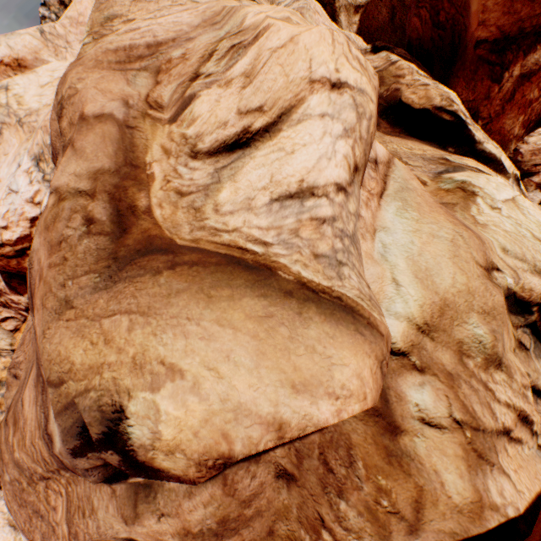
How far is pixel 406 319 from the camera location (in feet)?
16.0

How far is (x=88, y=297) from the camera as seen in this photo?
4977mm

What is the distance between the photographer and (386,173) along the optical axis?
6047mm

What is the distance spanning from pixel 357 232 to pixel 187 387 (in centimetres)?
345

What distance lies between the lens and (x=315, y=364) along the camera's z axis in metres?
3.38

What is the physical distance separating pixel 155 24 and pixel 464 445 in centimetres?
1226

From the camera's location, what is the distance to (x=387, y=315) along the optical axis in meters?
5.04

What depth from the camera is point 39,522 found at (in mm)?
7121

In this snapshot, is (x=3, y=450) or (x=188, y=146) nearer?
(x=188, y=146)

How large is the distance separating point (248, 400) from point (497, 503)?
15.9ft

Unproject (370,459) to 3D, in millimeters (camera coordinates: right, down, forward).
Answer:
(1749, 3298, 4723)

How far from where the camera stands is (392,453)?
4773 millimetres

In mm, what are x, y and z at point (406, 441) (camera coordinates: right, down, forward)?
(2427, 3063, 4840)

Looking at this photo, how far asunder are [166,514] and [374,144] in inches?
357

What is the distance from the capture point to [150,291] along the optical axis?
4.21m

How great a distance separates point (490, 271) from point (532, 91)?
10091 millimetres

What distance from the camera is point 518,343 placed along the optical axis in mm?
6586

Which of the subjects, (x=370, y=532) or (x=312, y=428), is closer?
(x=312, y=428)

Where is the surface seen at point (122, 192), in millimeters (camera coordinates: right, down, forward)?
(-2965, -1572, 5438)

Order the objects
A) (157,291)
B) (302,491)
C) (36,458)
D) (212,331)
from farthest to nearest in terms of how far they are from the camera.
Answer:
(36,458) > (302,491) > (157,291) > (212,331)

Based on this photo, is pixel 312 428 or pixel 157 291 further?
pixel 157 291

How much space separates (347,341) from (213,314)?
185 cm

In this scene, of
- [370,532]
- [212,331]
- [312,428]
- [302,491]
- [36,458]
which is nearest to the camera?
[312,428]
